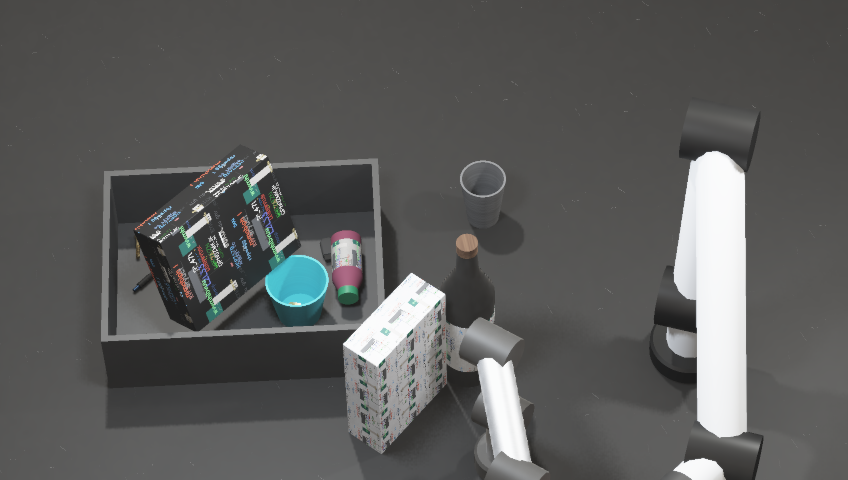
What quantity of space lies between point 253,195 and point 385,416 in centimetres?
36.8

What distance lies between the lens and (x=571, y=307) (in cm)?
443.2

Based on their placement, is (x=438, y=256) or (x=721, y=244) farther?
(x=438, y=256)

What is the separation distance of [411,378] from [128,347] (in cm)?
40.3

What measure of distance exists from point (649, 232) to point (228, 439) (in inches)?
27.81

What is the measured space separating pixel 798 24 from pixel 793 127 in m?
0.204

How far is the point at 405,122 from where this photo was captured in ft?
15.215

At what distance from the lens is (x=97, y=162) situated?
460.2 cm

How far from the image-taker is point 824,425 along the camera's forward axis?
430.6 centimetres

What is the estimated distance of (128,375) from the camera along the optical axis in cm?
433.8

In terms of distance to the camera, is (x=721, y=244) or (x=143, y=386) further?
(x=143, y=386)

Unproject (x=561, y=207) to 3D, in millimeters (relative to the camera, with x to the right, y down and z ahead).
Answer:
(205, -48, 4538)

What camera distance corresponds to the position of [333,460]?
14.060 ft

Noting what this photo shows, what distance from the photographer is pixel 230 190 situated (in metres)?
4.269

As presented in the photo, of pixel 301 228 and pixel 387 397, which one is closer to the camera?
pixel 387 397

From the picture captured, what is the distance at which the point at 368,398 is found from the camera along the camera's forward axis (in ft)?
13.759

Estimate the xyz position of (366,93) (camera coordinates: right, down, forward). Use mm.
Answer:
(-88, -225, 4672)
